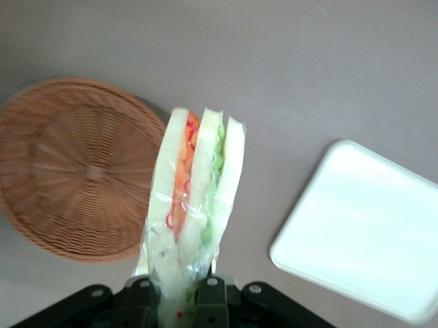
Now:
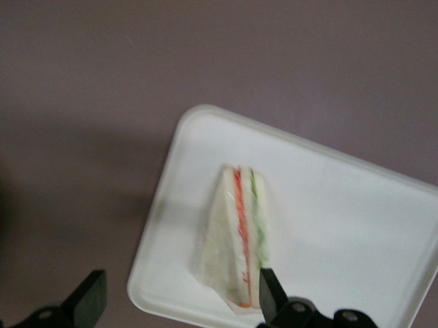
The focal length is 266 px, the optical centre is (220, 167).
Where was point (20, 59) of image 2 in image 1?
[243, 100]
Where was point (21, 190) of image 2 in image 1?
hidden
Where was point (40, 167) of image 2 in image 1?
hidden
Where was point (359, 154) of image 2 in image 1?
out of view
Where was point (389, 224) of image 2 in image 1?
out of view
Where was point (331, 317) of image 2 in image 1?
on the gripper
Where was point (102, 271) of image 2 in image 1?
on the gripper
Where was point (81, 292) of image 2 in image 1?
on the gripper
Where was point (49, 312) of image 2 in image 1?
on the gripper
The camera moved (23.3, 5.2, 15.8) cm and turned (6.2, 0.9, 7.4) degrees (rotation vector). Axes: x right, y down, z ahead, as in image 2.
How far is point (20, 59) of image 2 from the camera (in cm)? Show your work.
In image 1: (243, 100)
Lens distortion: small
Corrected for the turn = (243, 100) rotated by (-6.2, -0.9, -7.4) degrees = (232, 128)
Parallax in x = 232 - 20 = 212 px
Pixels from centre = 232 - 220 = 12 px
Depth = (focal length · move right - pixels from centre · move ahead) / parallax = (266 · 23.3 - 12 · 15.8) / 212 = (6197.8 - 189.6) / 212 = 6008.2 / 212 = 28.3 cm
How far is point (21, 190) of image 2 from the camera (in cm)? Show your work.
In image 1: hidden, so can't triangulate
Depth ≈ 30.4 cm
